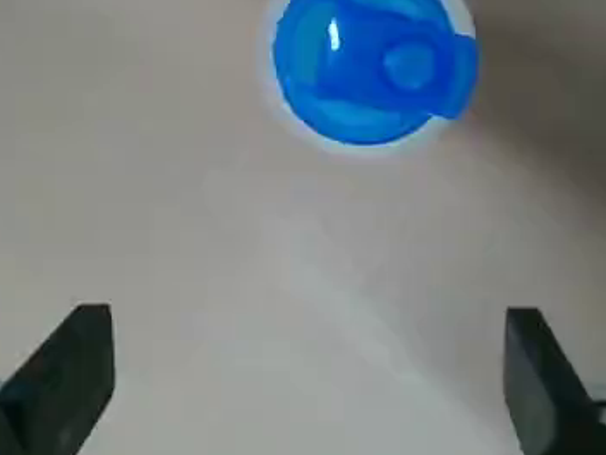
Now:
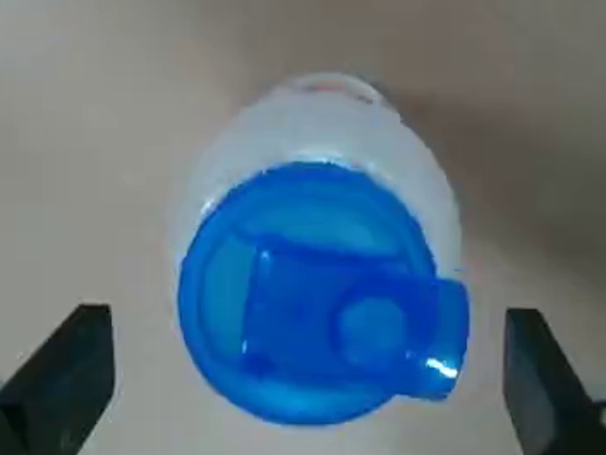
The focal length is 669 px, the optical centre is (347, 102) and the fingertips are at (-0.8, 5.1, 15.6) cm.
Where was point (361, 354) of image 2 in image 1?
[397, 92]
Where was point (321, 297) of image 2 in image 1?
[372, 50]
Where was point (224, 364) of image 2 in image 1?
[303, 95]
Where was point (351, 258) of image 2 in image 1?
[398, 16]
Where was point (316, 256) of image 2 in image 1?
[373, 14]
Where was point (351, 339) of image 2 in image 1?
[391, 80]
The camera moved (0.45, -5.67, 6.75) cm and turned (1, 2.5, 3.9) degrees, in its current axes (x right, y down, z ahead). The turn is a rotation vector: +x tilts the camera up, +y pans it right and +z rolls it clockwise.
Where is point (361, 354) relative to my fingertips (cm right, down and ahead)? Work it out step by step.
Same point in image 1: (397, 92)
Lens distortion: small
Corrected for the turn = (397, 92) rotated by (-1, -2.5, -3.9) degrees = (367, 101)
Shift in y = 101 - 354 = -253 px
Pixels from centre = 101 - 102 = -1 px
Depth = (focal length * move down - pixels from centre * move ahead) / shift = (669 * (-5.67) - (-1) * 6.75) / (-253) = (-3793.23 - (-6.75)) / (-253) = -3786.48 / (-253) = 15.0 cm
Right of the camera = (x - centre x) * depth / focal length = (361 - 347) * 15.0 / 669 = 0.3 cm
Down from the camera = (y - centre y) * depth / focal length = (354 - 102) * 15.0 / 669 = 5.7 cm
Offset = (right, down, depth) - fingertips = (0.3, 5.7, 15.0) - (-0.8, 5.1, 15.6) = (1.1, 0.6, -0.6) cm
Between the fingers? yes
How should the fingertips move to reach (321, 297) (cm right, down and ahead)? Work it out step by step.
Same point in image 1: (372, 50)
Lens distortion: small
Corrected for the turn = (372, 50) rotated by (-1, -2.5, -3.9) degrees = (340, 61)
Shift in y = 61 - 297 = -236 px
Pixels from centre = 61 - 102 = -41 px
Depth = (focal length * move down - pixels from centre * move ahead) / shift = (669 * (-5.67) - (-41) * 6.75) / (-236) = (-3793.23 - (-276.75)) / (-236) = -3516.48 / (-236) = 14.9 cm
Right of the camera = (x - centre x) * depth / focal length = (321 - 347) * 14.9 / 669 = -0.6 cm
Down from the camera = (y - centre y) * depth / focal length = (297 - 102) * 14.9 / 669 = 4.3 cm
Offset = (right, down, depth) - fingertips = (-0.6, 4.3, 14.9) - (-0.8, 5.1, 15.6) = (0.2, -0.8, -0.7) cm
Between the fingers? yes
